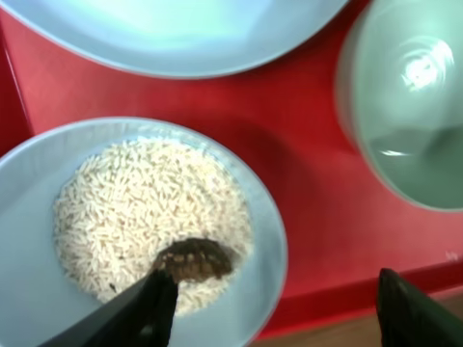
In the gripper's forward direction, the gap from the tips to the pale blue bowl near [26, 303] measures 23 millimeters.
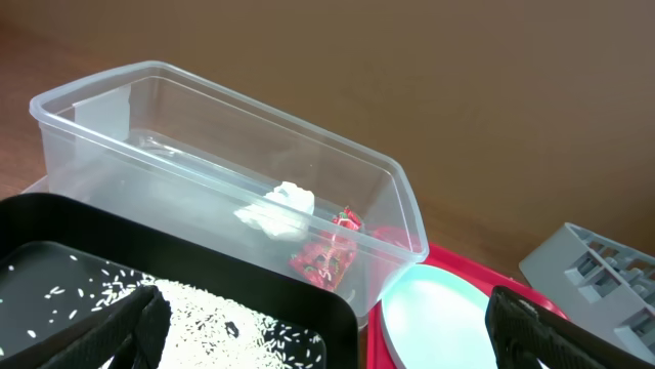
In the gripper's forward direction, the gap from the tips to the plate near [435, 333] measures 169 millimeters.
